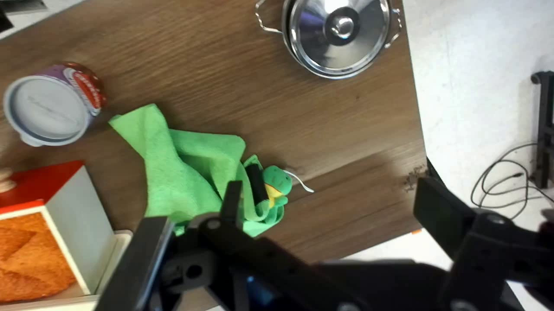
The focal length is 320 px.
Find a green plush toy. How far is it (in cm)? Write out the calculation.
Position in the image: (278, 180)
Opposite edges: (274, 165), (283, 205)
Apparent span = √((283 − 274)² + (205 − 165)²) = 41 px
Real span ≈ 5.2 cm
Depth = focal length × real span ÷ apparent span = 320 × 5.2 ÷ 41 = 40.6 cm
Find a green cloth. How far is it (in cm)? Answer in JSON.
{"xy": [193, 163], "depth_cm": 37.7}
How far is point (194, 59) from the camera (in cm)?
34.0
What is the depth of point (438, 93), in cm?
124.2
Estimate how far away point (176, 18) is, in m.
0.320
